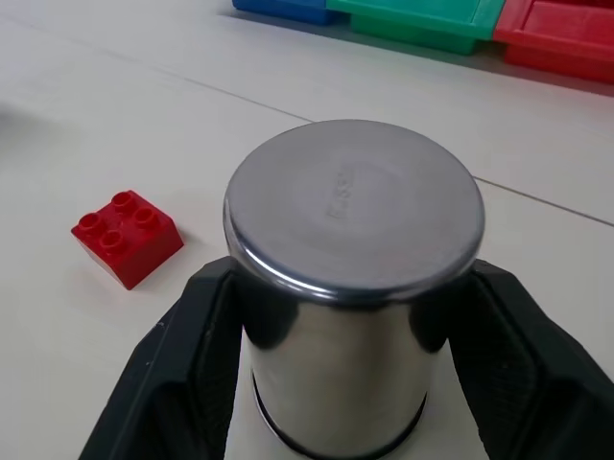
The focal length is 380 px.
Where in the image do you see the cup, and how far from the camera (in centimeters)? If it isn't there, say "not visible".
Answer: (351, 287), 6.2 centimeters
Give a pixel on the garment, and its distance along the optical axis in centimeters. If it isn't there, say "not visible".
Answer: not visible
Estimate depth: the point at (278, 286). Measure in centimeters. Number only.
Answer: 6.5
What depth would a depth sensor at the camera report for the point at (589, 48)? Measure in centimeters. Number only.
Answer: 25.5
